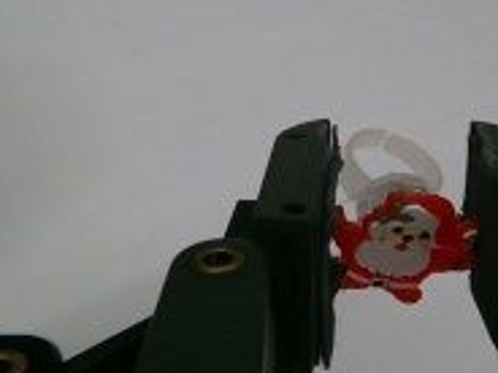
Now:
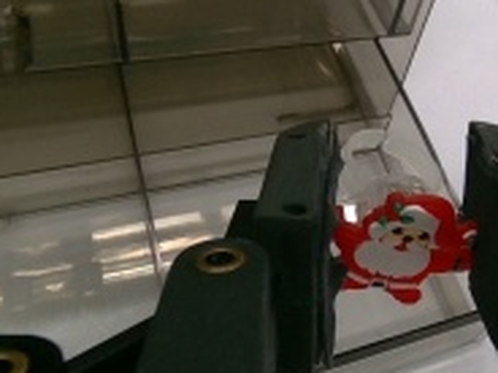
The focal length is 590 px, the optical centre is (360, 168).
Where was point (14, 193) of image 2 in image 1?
out of view
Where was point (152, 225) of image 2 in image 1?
out of view
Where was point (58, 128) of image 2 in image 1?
out of view
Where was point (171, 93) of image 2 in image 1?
out of view
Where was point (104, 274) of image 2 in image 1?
out of view
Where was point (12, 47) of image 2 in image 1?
out of view
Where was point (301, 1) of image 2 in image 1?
out of view
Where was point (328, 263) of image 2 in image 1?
on the gripper
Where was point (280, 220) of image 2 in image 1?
on the gripper
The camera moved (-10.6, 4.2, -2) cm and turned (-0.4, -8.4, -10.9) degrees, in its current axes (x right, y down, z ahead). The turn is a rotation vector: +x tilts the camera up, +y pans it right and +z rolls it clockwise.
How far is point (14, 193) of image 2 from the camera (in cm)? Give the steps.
Same point in image 1: out of view, so can't triangulate
Estimated depth ≈ 15.8 cm
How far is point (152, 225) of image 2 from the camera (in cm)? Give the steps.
Same point in image 1: out of view, so can't triangulate
Estimated depth ≈ 16.1 cm
